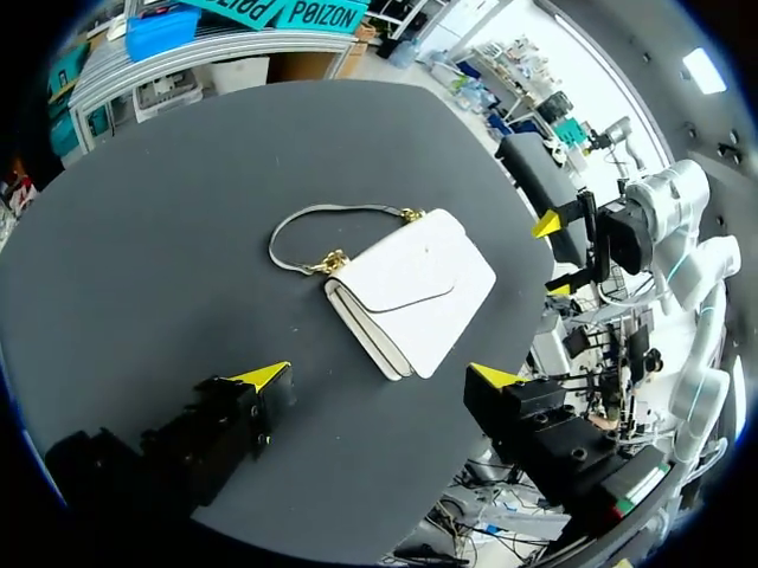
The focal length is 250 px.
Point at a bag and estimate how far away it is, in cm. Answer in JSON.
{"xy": [409, 295], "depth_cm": 25.5}
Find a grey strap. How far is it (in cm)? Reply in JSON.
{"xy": [306, 269], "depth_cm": 26.7}
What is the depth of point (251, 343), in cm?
21.6
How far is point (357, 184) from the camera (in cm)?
34.2
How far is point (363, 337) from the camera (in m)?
0.262
